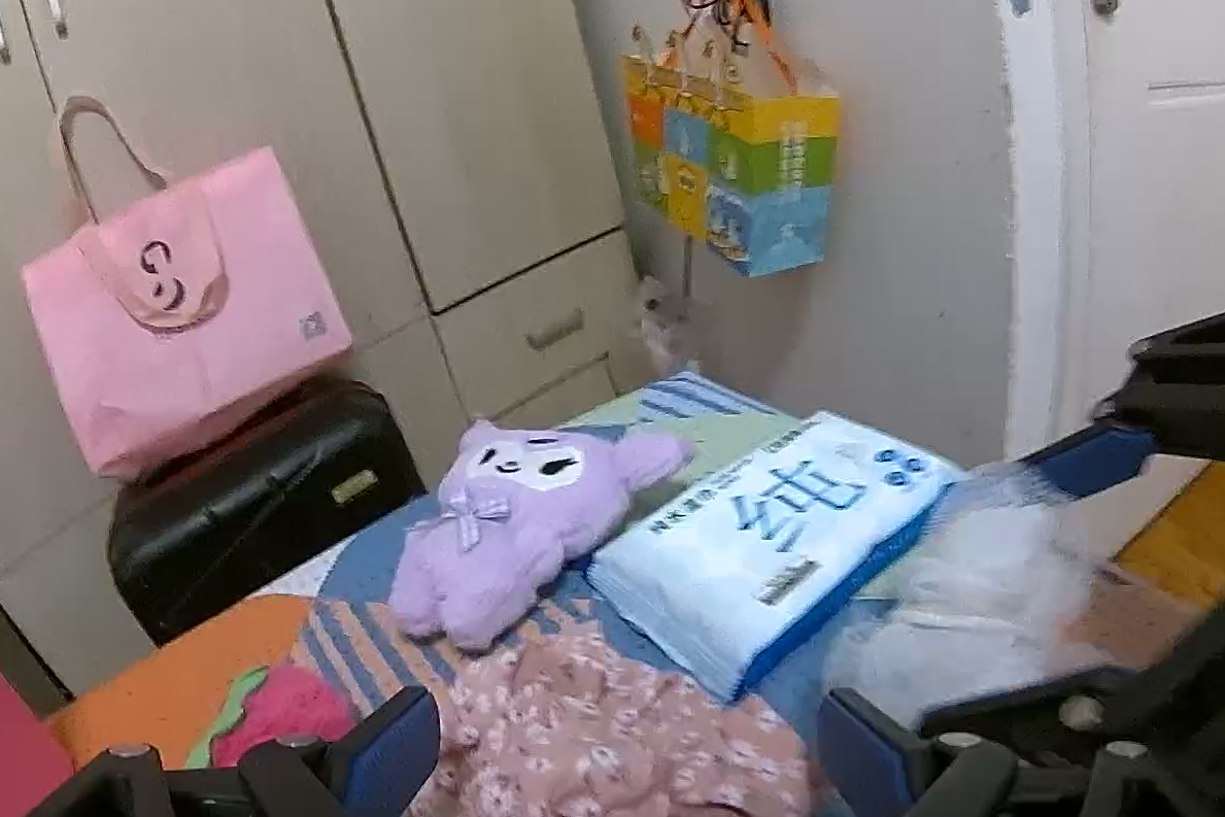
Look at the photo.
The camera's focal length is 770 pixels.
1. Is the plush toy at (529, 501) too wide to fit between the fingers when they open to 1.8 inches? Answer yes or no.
Yes
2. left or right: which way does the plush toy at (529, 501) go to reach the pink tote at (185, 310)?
Left
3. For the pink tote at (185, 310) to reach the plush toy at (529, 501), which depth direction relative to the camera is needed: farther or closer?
Closer
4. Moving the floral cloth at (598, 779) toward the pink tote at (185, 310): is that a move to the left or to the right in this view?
Left
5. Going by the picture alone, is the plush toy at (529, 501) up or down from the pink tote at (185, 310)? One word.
Down
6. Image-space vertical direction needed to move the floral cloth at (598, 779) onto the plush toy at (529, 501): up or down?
Up
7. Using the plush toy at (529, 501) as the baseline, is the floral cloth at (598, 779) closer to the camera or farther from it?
Closer
